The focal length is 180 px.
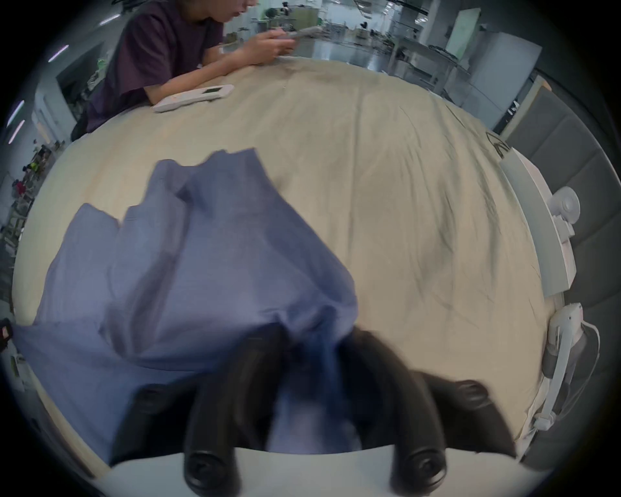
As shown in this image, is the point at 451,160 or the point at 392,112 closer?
the point at 451,160

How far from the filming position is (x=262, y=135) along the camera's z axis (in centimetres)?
16.1

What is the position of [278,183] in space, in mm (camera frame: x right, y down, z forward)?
(-25, -51, 138)

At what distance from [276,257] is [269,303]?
28mm

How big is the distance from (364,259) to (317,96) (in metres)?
0.25

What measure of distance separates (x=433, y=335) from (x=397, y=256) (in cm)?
6.6

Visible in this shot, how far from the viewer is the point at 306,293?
0.11 m

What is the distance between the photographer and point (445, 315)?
11.0cm

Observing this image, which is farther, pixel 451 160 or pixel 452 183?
pixel 451 160

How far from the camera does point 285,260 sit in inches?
4.41

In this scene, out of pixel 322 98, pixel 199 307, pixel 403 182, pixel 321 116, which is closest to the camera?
pixel 199 307

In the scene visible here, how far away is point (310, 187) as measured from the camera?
0.14m

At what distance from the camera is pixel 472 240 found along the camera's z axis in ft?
0.45

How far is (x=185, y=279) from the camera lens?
0.10 m

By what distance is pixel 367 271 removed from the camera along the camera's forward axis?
11.8cm

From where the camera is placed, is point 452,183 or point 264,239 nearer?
point 264,239

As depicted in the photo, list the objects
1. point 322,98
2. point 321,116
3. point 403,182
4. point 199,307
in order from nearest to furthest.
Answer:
point 199,307, point 403,182, point 321,116, point 322,98

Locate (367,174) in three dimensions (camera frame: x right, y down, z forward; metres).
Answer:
(0.051, -0.067, 0.152)

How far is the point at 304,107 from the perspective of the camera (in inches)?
7.55

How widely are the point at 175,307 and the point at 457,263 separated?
0.22 m

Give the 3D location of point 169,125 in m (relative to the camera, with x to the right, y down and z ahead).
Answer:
(-0.198, -0.174, 0.169)

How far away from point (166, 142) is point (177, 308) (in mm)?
198

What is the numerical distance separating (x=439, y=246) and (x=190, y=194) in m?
0.21
